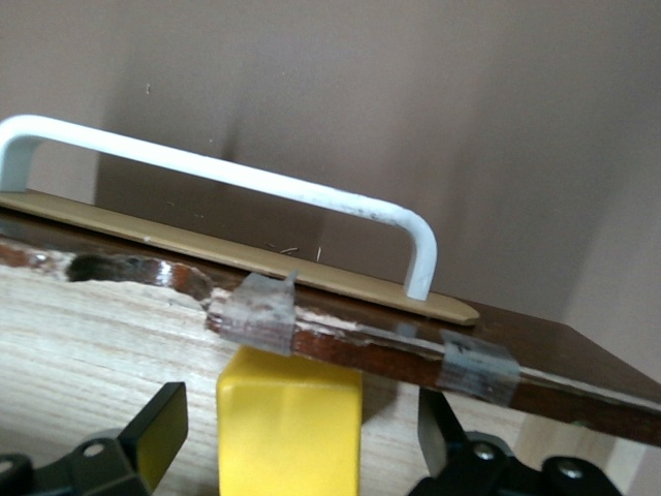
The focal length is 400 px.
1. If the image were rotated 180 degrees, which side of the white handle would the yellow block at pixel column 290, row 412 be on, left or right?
Left
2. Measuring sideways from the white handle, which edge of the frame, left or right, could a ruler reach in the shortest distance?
Left
